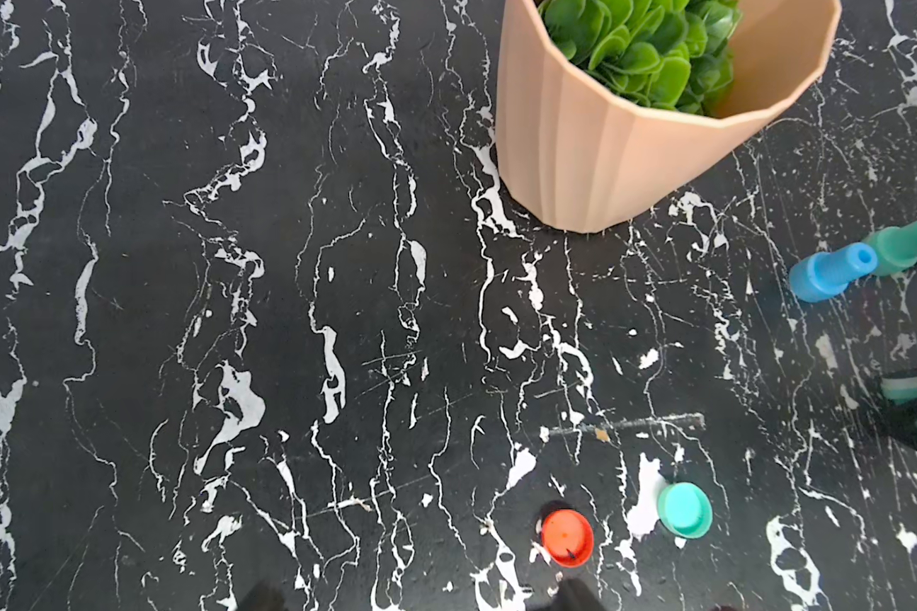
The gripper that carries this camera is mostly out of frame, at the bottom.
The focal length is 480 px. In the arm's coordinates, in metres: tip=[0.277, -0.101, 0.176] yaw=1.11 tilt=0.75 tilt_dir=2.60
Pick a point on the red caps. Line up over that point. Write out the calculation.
Red caps: pixel (566, 538)
Going straight down, the gripper lands at: (402, 532)
Error right in the picture: about 0.086 m
Error up in the picture: about -0.004 m
Picture right, in the arm's axes = (cos(yaw), sin(yaw)) = (cos(1.11), sin(1.11)) = (0.445, 0.896)
Picture up, in the arm's axes = (-sin(yaw), cos(yaw)) = (-0.896, 0.445)
Move = error right * picture right + error up * picture up = 0.086 * (0.445, 0.896) + (-0.004) * (-0.896, 0.445) = (0.042, 0.075) m
Goal = tip + move = (0.277, -0.101) + (0.042, 0.075) = (0.319, -0.026) m
Distance to move = sqrt(0.042^2 + 0.075^2) = 0.086 m
Already lined up (within 0.02 m)? 0.086 >= 0.02, so no
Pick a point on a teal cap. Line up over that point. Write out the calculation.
Teal cap: pixel (685, 508)
Going straight down, the gripper lands at: (402, 532)
Error right in the picture: about 0.152 m
Error up in the picture: about 0.009 m
Picture right, in the arm's axes = (cos(yaw), sin(yaw)) = (cos(1.11), sin(1.11)) = (0.445, 0.896)
Picture up, in the arm's axes = (-sin(yaw), cos(yaw)) = (-0.896, 0.445)
Move = error right * picture right + error up * picture up = 0.152 * (0.445, 0.896) + 0.009 * (-0.896, 0.445) = (0.060, 0.140) m
Goal = tip + move = (0.277, -0.101) + (0.060, 0.140) = (0.337, 0.039) m
Distance to move = sqrt(0.060^2 + 0.140^2) = 0.152 m
Already lined up (within 0.02 m)? 0.152 >= 0.02, so no
